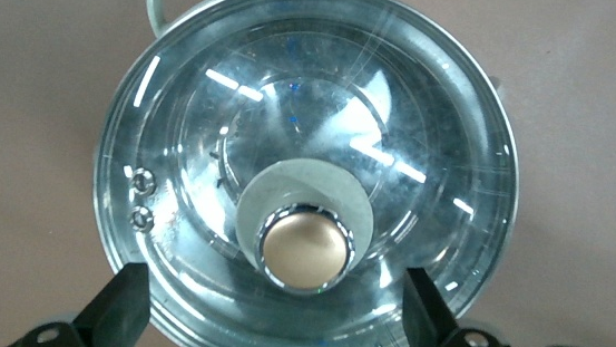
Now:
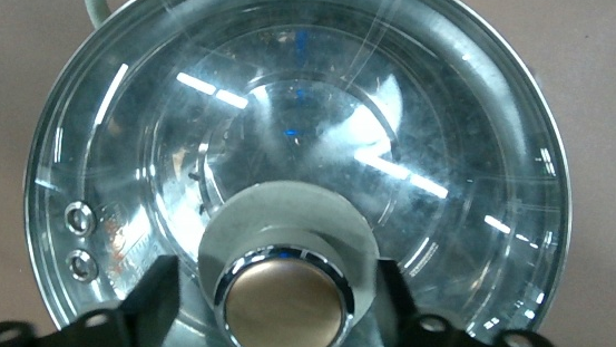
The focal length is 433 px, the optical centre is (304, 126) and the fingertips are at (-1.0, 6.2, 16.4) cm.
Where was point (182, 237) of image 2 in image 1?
[201, 206]
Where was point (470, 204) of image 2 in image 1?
[443, 189]
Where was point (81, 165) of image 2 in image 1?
[135, 142]
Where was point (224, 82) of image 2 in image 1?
[243, 78]
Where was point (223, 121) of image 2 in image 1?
[239, 110]
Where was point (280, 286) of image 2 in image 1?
[303, 232]
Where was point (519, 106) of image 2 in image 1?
[484, 110]
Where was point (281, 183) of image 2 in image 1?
[303, 160]
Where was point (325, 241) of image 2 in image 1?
[335, 203]
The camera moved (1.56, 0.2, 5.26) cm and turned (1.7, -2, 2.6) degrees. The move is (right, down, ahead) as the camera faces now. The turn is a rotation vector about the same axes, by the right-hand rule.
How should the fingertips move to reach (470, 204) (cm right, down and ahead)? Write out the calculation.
In image 1: (443, 189)
Lens distortion: small
Corrected for the turn = (443, 189) rotated by (-1.7, 2, -2.6) degrees = (464, 196)
Shift in y = 196 - 204 = -8 px, too small to triangulate
Depth by eye: about 21.2 cm
Right of the camera = (x - centre x) * depth / focal length = (470 - 304) * 21.2 / 433 = 8.1 cm
Down from the camera = (y - centre y) * depth / focal length = (204 - 126) * 21.2 / 433 = 3.8 cm
From the fingertips = (right, down, depth) - fingertips = (8.1, 3.8, 21.2) - (-1.0, 6.2, 16.4) = (9.1, -2.4, 4.8) cm
Is that point where the fingertips would close? no
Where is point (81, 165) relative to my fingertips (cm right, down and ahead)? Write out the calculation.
In image 1: (135, 142)
Lens distortion: small
Corrected for the turn = (135, 142) rotated by (-1.7, 2, -2.6) degrees = (153, 162)
Shift in x = 153 - 81 = 72 px
Pixels from centre = 153 - 304 = -151 px
Depth = (focal length * move right - pixels from centre * move ahead) / shift = (433 * 1.56 - (-151) * 5.26) / 72 = (675.48 - (-794.26)) / 72 = 1469.74 / 72 = 20.4 cm
Right of the camera = (x - centre x) * depth / focal length = (81 - 304) * 20.4 / 433 = -10.5 cm
Down from the camera = (y - centre y) * depth / focal length = (165 - 126) * 20.4 / 433 = 1.8 cm
From the fingertips = (right, down, depth) - fingertips = (-10.5, 1.8, 20.4) - (-1.0, 6.2, 16.4) = (-9.5, -4.4, 4.0) cm
Is that point where the fingertips would close? no
